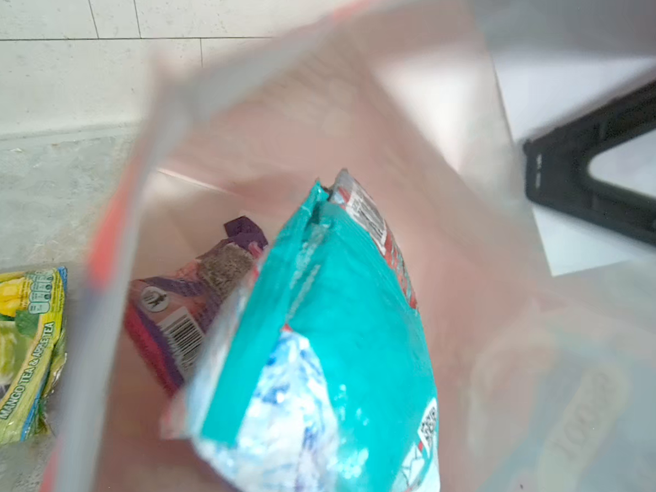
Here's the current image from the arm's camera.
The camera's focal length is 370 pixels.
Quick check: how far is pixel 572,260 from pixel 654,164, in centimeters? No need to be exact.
3 cm
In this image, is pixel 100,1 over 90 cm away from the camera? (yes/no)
no
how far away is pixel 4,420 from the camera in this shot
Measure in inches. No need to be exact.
9 in
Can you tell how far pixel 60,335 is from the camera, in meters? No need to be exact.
0.26 m
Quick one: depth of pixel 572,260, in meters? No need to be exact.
0.11 m
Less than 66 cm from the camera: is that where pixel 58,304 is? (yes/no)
yes
